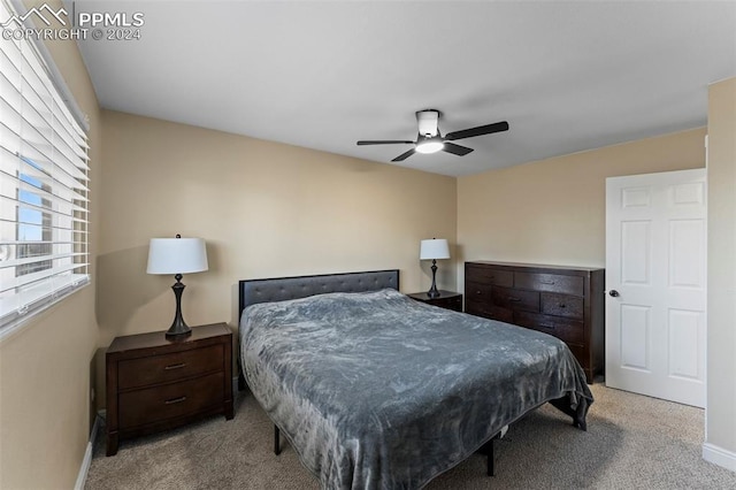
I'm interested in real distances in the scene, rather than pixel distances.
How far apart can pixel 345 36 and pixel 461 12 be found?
581 millimetres

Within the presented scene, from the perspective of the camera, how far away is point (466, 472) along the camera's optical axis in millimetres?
2047

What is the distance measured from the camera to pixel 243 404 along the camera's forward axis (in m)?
2.90

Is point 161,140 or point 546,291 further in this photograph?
point 546,291

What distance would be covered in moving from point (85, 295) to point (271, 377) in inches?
51.3

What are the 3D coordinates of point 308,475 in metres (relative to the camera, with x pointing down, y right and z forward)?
(1.44, -0.37, 2.03)

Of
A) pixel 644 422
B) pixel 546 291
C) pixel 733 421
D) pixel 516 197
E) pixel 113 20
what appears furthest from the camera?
pixel 516 197

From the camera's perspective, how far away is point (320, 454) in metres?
1.51

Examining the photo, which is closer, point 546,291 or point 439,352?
point 439,352

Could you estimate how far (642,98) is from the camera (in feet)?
7.89

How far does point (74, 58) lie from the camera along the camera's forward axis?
5.66ft

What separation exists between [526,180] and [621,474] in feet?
11.0

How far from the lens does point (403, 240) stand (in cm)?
455

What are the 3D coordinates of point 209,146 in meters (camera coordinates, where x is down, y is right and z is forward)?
(-0.93, -1.50, 3.08)

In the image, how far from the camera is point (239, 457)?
219cm

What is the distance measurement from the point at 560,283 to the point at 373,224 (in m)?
2.27

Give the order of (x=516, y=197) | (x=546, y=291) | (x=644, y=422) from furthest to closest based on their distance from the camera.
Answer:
1. (x=516, y=197)
2. (x=546, y=291)
3. (x=644, y=422)

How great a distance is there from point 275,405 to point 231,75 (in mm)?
2108

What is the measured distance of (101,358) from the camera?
259 cm

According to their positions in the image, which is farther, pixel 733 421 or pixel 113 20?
pixel 733 421

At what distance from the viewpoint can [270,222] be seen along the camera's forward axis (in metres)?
3.43

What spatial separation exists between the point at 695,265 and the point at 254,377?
384cm

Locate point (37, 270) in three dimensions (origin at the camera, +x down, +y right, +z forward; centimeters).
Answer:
(12, -152, 149)
